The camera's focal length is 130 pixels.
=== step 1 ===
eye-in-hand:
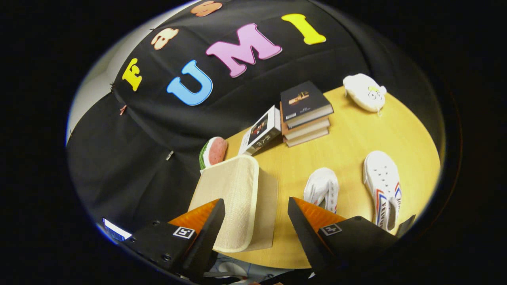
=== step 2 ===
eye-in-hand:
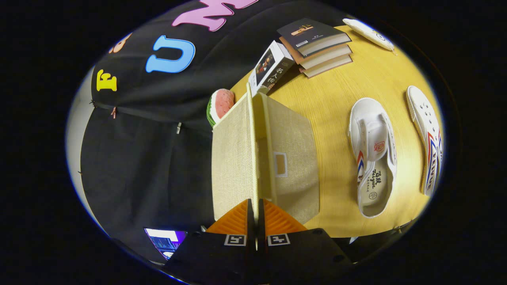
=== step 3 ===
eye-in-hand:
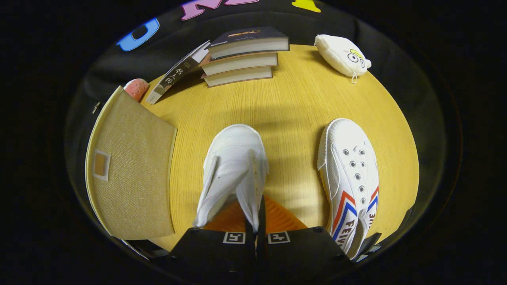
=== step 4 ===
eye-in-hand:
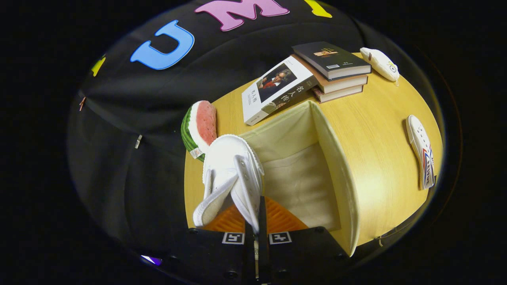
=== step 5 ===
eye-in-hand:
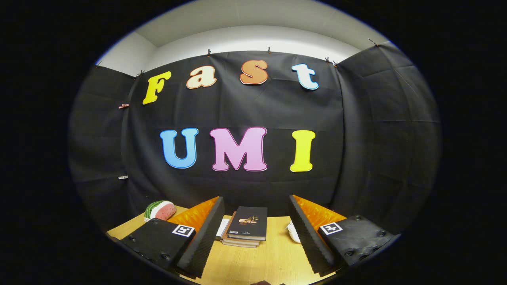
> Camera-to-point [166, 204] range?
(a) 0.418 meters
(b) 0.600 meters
b
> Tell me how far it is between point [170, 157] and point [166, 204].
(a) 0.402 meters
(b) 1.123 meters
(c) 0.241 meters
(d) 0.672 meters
a
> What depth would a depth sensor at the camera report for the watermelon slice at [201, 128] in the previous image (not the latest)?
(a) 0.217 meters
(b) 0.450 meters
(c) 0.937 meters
b
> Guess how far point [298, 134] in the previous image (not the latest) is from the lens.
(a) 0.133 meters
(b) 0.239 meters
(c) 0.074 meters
b
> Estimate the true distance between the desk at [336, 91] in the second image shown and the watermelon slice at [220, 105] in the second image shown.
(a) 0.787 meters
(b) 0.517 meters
b
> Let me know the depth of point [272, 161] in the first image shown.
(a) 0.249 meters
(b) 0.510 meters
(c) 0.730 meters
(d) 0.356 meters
b
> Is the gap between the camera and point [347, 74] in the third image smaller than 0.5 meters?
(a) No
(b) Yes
b
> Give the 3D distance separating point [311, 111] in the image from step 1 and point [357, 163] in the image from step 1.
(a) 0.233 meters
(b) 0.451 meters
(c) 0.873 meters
a
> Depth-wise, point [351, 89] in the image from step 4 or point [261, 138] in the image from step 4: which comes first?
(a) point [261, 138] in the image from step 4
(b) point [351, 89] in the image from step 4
a
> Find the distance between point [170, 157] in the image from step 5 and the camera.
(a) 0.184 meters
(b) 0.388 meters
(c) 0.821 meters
c
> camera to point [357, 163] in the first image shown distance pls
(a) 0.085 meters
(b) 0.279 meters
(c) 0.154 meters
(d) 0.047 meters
b
